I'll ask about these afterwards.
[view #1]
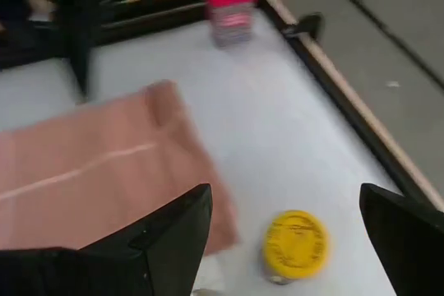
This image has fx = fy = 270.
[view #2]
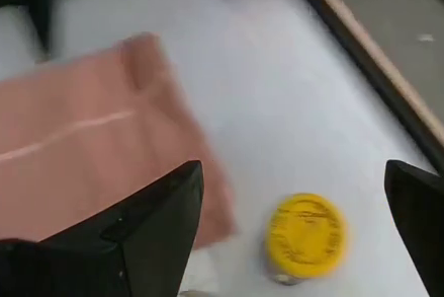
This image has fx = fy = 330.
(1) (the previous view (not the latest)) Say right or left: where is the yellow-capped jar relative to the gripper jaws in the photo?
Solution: Right
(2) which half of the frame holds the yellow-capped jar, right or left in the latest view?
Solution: Right
